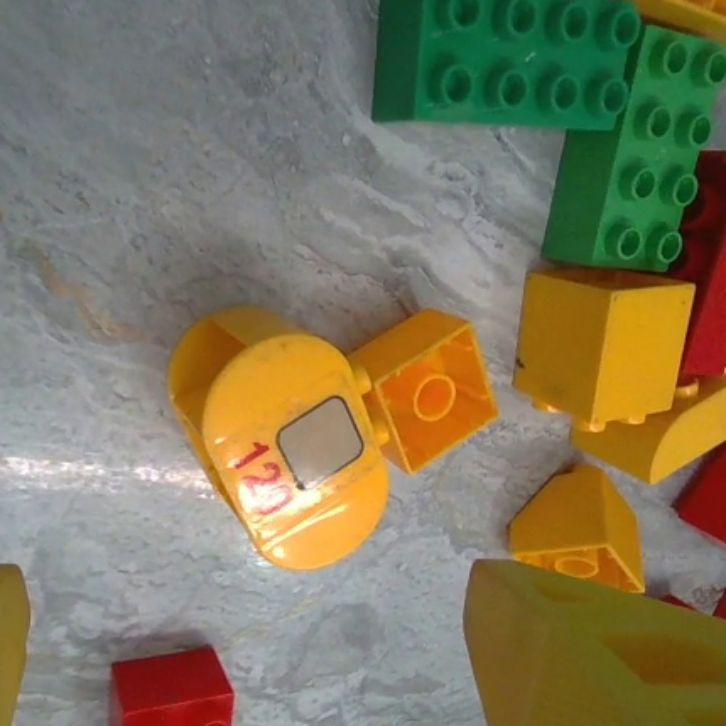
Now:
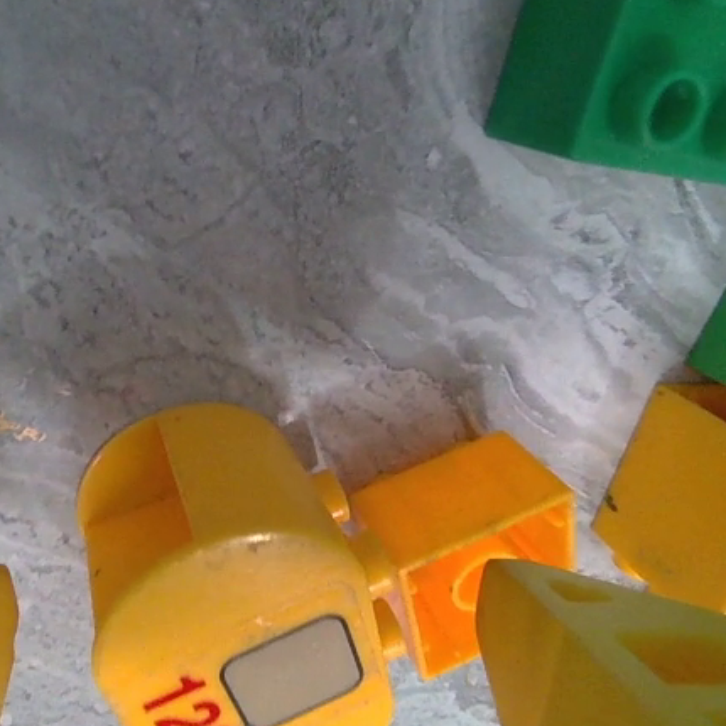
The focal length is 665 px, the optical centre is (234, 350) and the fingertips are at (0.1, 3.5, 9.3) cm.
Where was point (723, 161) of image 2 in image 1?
[498, 110]
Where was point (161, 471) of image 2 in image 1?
[220, 341]
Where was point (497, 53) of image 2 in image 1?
[368, 75]
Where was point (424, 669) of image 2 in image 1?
[407, 465]
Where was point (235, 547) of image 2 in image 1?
[272, 345]
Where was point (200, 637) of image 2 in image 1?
[261, 412]
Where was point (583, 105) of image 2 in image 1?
[414, 90]
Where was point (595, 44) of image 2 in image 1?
[412, 59]
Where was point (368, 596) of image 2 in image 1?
[358, 389]
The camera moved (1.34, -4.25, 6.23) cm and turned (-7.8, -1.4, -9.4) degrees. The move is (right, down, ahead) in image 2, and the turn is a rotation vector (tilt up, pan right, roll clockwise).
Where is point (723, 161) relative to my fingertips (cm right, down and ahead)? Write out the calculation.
Same point in image 1: (498, 110)
Lens distortion: small
Without the rotation = (498, 110) rotated by (7.8, 1.4, 9.4) degrees = (579, 51)
Parallax in x = 579 - 723 = -144 px
Pixels from centre = 579 - 234 = 345 px
Depth = (focal length * move right - pixels from centre * move ahead) / parallax = (665 * 1.34 - 345 * 6.23) / (-144) = (891.1 - 2149.35) / (-144) = -1258.25 / (-144) = 8.7 cm
Right of the camera = (x - centre x) * depth / focal length = (723 - 234) * 8.7 / 665 = 6.4 cm
Down from the camera = (y - centre y) * depth / focal length = (161 - 350) * 8.7 / 665 = -2.5 cm
From the fingertips = (right, down, depth) - fingertips = (6.4, -2.5, 8.7) - (0.1, 3.5, 9.3) = (6.3, -6.0, -0.6) cm
Is that point where the fingertips would close? no
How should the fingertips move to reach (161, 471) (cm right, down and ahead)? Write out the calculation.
Same point in image 1: (220, 341)
Lens distortion: small
Without the rotation = (220, 341) rotated by (7.8, 1.4, 9.4) degrees = (245, 249)
Parallax in y = 249 - 471 = -222 px
Pixels from centre = 249 - 350 = -101 px
Depth = (focal length * move down - pixels from centre * move ahead) / parallax = (665 * (-4.25) - (-101) * 6.23) / (-222) = (-2826.25 - (-629.23)) / (-222) = -2197.02 / (-222) = 9.9 cm
Right of the camera = (x - centre x) * depth / focal length = (161 - 234) * 9.9 / 665 = -1.1 cm
Down from the camera = (y - centre y) * depth / focal length = (471 - 350) * 9.9 / 665 = 1.8 cm
From the fingertips = (right, down, depth) - fingertips = (-1.1, 1.8, 9.9) - (0.1, 3.5, 9.3) = (-1.2, -1.7, 0.6) cm
Is that point where the fingertips would close? maybe
